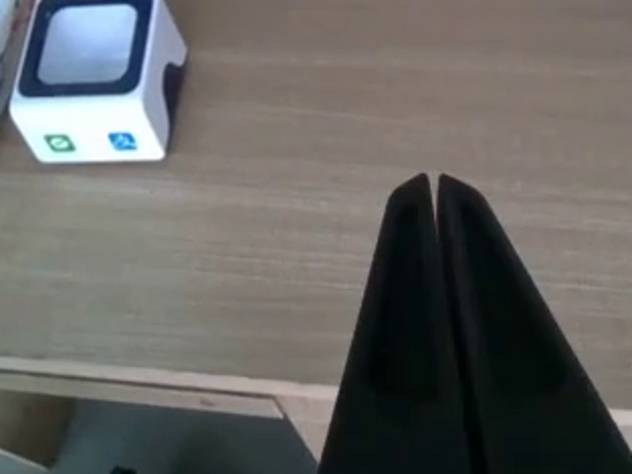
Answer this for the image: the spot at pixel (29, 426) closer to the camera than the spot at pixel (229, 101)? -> no
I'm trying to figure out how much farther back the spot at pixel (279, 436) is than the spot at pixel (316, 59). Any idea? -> 53.7 cm
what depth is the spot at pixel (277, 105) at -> 48.7 cm
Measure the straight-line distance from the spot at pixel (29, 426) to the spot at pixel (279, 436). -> 39.4 cm
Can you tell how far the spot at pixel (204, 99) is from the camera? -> 49.6 cm
